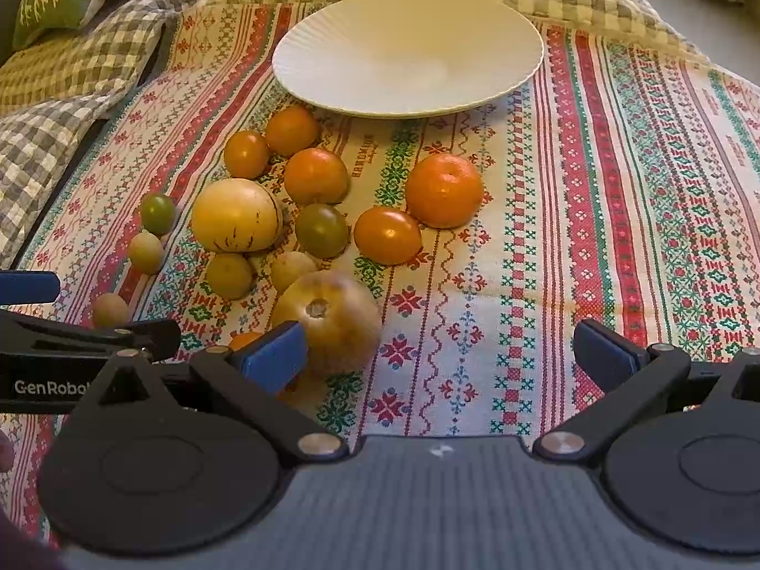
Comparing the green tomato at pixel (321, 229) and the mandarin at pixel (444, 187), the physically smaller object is the green tomato.
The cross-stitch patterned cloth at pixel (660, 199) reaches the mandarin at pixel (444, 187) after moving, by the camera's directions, 6.1 inches to the left, 0.1 inches up and 1.7 inches back.
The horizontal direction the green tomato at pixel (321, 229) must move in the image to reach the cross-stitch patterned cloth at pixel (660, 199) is right.
